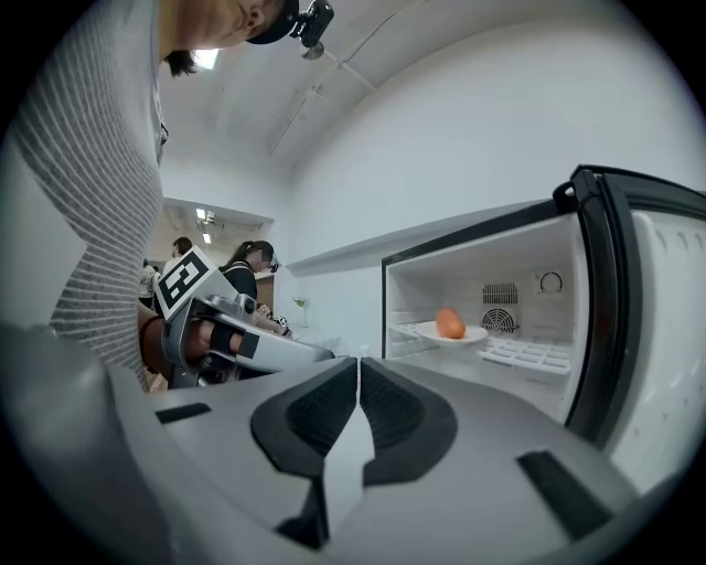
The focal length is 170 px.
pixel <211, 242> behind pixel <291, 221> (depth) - 196 cm
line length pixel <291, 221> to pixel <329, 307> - 143 cm
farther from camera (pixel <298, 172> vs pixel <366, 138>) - Pixel <298, 172>
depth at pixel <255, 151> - 214 cm
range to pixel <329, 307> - 155 cm
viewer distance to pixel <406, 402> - 6 cm
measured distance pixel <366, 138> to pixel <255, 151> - 219 cm
